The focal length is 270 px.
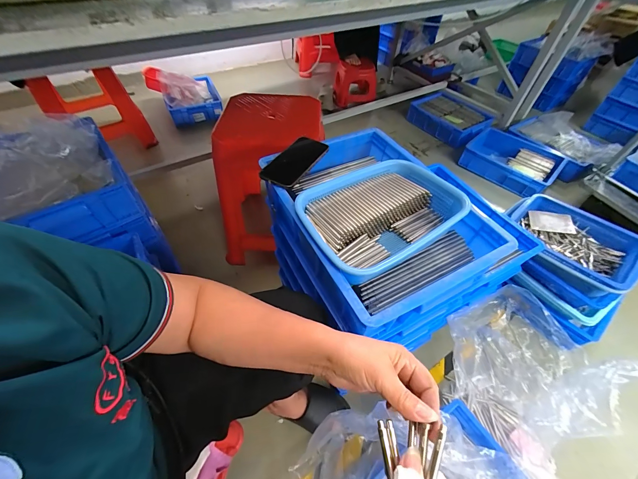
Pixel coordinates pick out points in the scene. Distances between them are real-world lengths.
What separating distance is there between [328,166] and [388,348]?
465 millimetres

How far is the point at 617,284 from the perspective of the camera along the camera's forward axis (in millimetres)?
684

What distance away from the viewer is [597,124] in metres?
1.648

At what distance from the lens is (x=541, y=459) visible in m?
0.597

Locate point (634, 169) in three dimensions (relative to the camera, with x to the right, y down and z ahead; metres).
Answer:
(1.237, -0.273, 1.060)

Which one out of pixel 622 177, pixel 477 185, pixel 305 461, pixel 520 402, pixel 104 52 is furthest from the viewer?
pixel 477 185

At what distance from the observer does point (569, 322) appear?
79.7 centimetres

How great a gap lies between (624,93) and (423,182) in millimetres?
1876

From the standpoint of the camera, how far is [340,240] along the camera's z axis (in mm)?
460

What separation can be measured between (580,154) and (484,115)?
20.85 inches

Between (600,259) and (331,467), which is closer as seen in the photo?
(331,467)

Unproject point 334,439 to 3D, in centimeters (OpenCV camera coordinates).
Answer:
(3.8, 47.7, 64.5)

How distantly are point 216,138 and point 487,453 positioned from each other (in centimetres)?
83.1

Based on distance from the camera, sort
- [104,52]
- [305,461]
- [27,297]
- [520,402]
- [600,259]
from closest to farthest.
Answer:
[27,297], [104,52], [305,461], [520,402], [600,259]

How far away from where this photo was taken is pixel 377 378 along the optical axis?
26.2cm

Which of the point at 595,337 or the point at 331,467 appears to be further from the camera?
the point at 595,337

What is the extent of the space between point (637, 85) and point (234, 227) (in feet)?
7.229

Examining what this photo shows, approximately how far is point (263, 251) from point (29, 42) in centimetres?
70.5

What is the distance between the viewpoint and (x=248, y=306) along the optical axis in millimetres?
344

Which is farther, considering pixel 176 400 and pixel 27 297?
pixel 176 400

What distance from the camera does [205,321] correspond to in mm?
330

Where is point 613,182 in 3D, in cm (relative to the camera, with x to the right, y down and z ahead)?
(120.8, -23.2, 110.7)

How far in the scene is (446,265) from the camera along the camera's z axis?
1.585 feet
